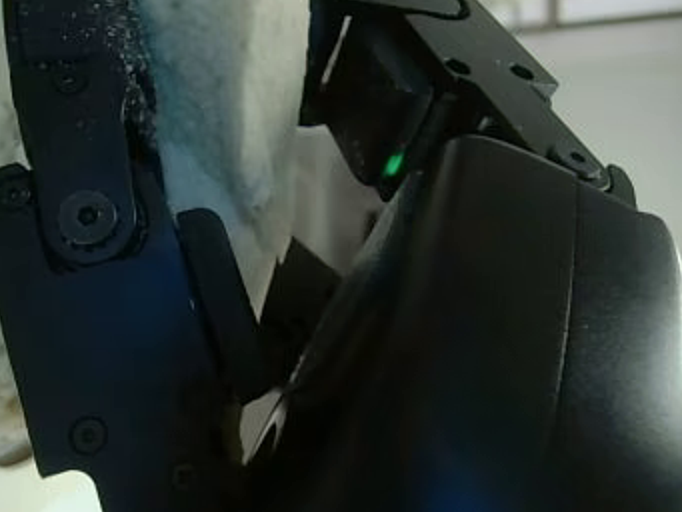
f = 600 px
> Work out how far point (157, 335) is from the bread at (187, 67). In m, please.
0.043 metres or so.
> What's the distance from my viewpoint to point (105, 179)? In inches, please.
I'd estimate 2.8 inches.
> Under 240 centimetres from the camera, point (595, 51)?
No.
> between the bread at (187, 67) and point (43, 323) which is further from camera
The bread at (187, 67) sits farther back.
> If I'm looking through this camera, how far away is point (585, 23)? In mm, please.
Somewhere near 5013 millimetres.
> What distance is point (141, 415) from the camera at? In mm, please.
The camera is 70 millimetres from point (141, 415).
